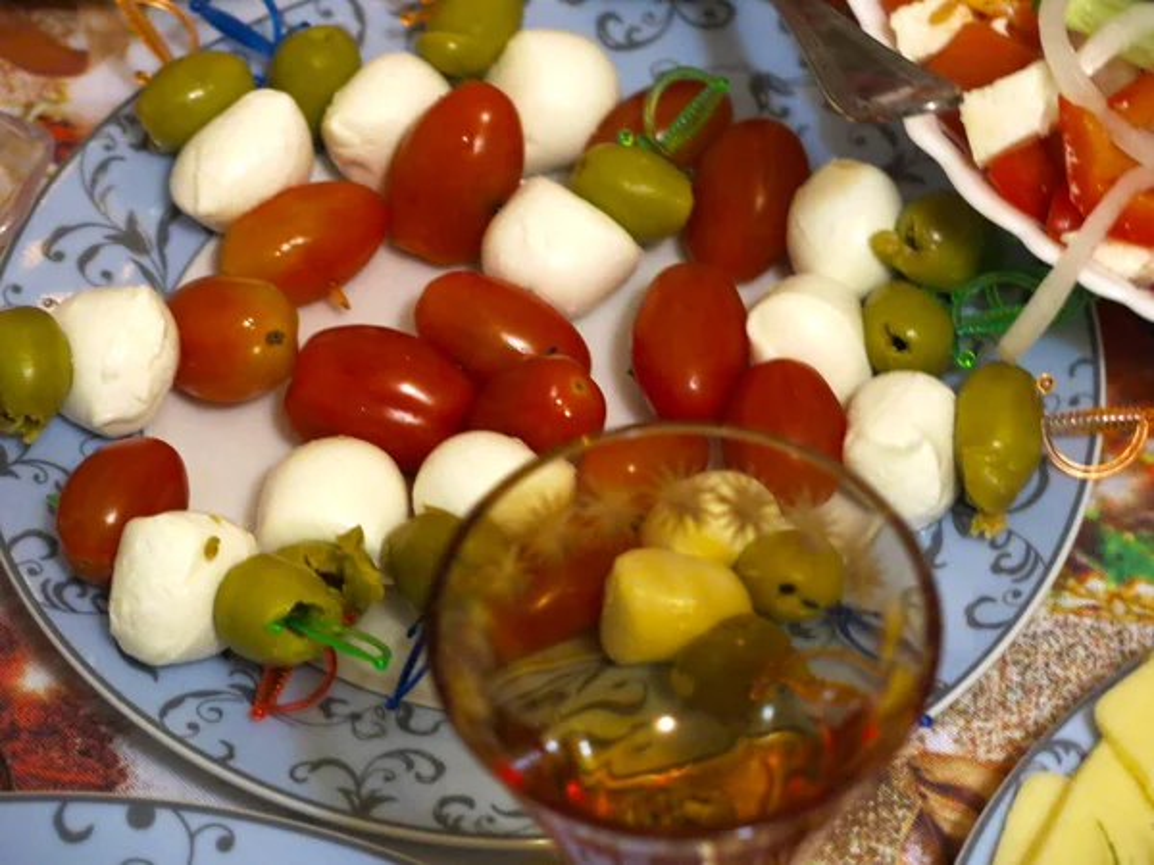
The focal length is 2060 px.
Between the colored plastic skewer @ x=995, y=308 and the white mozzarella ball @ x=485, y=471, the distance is 10.6 cm.
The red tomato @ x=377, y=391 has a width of 2.1 cm.
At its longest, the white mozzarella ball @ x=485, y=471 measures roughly 2.8 cm.
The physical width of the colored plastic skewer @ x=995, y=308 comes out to 1.2 cm.
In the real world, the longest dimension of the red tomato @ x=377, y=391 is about 3.3 cm.
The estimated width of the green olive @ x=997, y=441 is 1.6 cm.
